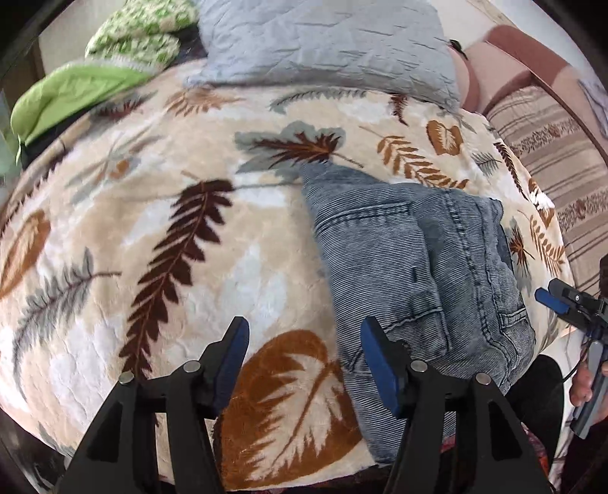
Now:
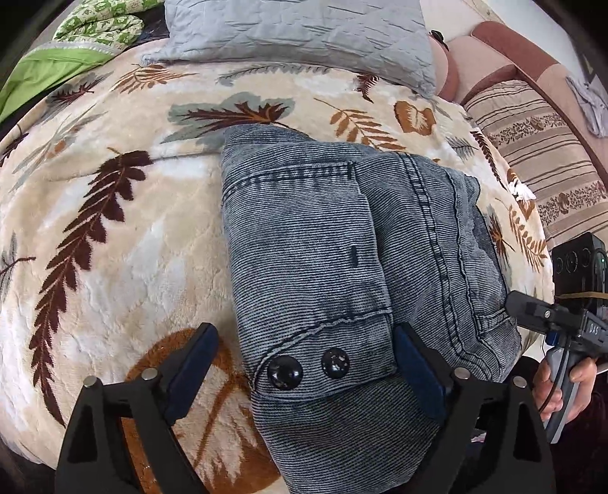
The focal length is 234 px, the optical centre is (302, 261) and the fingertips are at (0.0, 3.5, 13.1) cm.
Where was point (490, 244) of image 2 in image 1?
[509, 259]
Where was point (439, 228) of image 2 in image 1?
[471, 247]
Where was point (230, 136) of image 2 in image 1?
[308, 175]
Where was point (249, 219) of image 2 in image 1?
[344, 250]
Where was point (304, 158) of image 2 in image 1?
[376, 200]
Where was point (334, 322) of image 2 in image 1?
[401, 322]
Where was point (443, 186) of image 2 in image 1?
[473, 214]
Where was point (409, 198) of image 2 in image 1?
[450, 227]
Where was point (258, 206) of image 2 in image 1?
[350, 240]
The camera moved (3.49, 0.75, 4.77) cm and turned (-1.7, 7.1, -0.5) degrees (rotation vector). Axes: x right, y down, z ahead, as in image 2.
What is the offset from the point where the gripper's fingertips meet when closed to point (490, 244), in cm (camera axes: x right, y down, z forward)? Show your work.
Same point in image 1: (509, 259)
Lens distortion: too large to triangulate
Estimated depth ≈ 17.3 cm
Right of the camera ≈ 18.3 cm
Down from the camera ≈ -1.7 cm
From the fingertips = (right, down, depth) - fingertips = (18.3, -1.7, 17.3) - (0.0, 3.5, 13.1) = (18.3, -5.2, 4.2) cm
Would the fingertips close on that exact spot? no
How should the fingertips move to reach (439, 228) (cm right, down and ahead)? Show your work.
Same point in image 1: (471, 247)
Lens distortion: too large to triangulate
Estimated depth ≈ 12.4 cm
Right of the camera ≈ 8.3 cm
Down from the camera ≈ -2.0 cm
From the fingertips = (right, down, depth) - fingertips = (8.3, -2.0, 12.4) - (0.0, 3.5, 13.1) = (8.3, -5.5, -0.7) cm
Would the fingertips close on that exact spot? no
